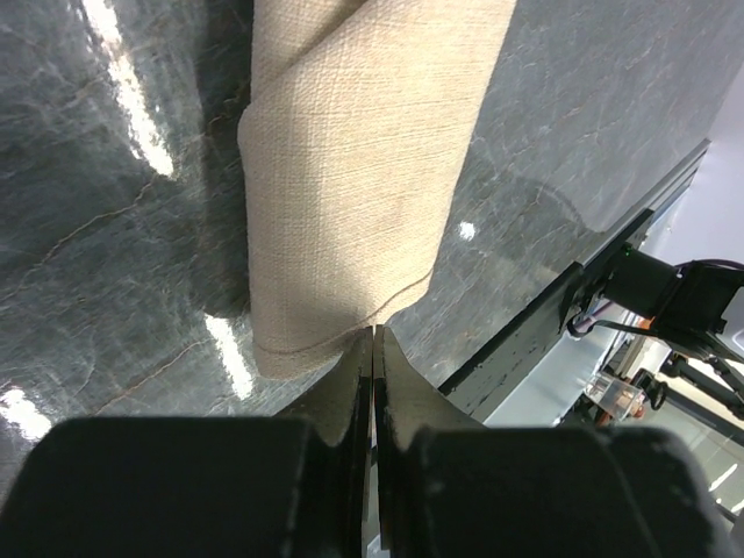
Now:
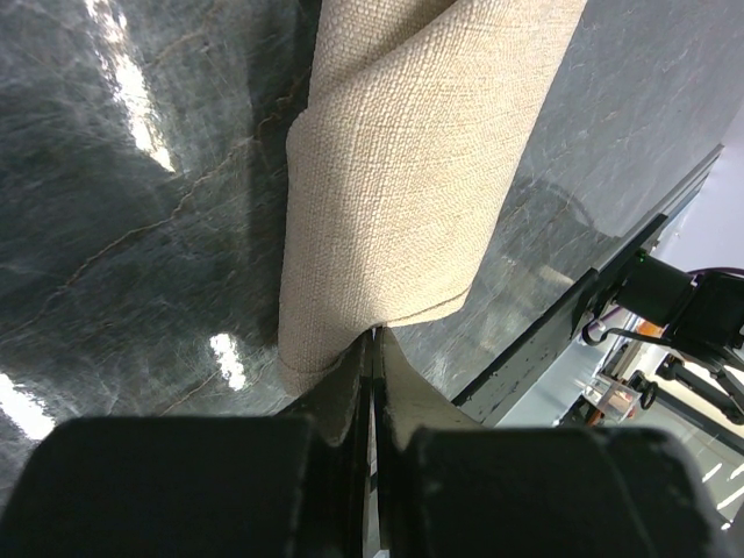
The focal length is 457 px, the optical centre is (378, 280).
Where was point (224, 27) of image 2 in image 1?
[170, 39]
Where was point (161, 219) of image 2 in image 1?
[124, 206]
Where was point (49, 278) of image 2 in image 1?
[26, 256]
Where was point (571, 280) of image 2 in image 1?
[553, 274]
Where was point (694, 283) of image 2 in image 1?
[679, 274]
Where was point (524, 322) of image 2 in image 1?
[506, 314]
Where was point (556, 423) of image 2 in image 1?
[557, 422]
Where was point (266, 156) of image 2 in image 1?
[219, 151]
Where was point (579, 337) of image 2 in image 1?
[567, 330]
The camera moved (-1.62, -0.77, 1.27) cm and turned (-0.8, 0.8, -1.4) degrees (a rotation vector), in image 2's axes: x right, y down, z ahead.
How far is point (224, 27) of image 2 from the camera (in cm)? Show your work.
In image 1: (170, 39)
Lens distortion: small
With the camera's turn undone = (170, 39) rotated by (0.8, -0.8, 1.4) degrees = (167, 24)
Disparity in x = 167 - 224 = -57 px
Pixels from centre = 167 - 378 = -211 px
Depth = (focal length * move right - pixels from centre * move ahead) / disparity = (457 * (-1.62) - (-211) * 1.27) / (-57) = (-740.34 - (-267.97)) / (-57) = -472.37 / (-57) = 8.3 cm
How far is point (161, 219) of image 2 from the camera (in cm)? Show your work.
In image 1: (124, 206)
Lens distortion: small
With the camera's turn undone = (124, 206) rotated by (0.8, -0.8, 1.4) degrees = (117, 192)
Disparity in x = 117 - 161 = -44 px
Pixels from centre = 117 - 378 = -261 px
Depth = (focal length * move right - pixels from centre * move ahead) / disparity = (457 * (-1.62) - (-261) * 1.27) / (-44) = (-740.34 - (-331.47)) / (-44) = -408.87 / (-44) = 9.3 cm
